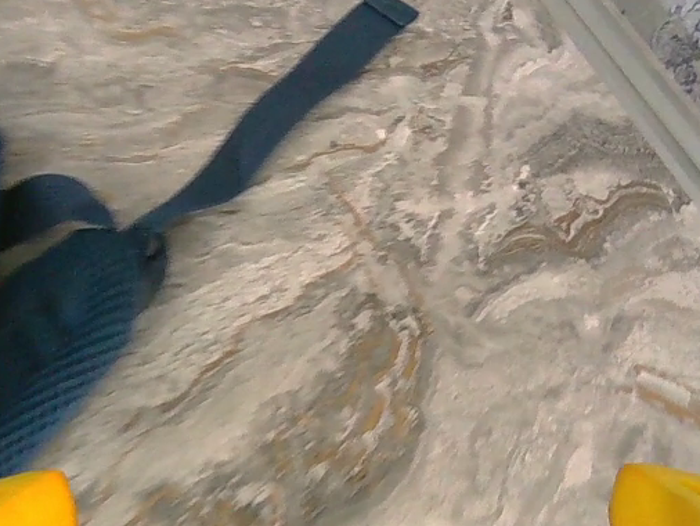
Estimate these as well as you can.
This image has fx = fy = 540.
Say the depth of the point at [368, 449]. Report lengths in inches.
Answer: 7.2 in
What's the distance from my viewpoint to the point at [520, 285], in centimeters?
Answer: 21.1 cm
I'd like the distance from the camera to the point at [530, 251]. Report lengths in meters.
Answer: 0.217 m
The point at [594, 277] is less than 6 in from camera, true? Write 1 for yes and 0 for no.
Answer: 0
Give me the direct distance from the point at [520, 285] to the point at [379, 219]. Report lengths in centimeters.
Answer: 6.1 cm
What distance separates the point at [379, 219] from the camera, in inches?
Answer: 8.7 in
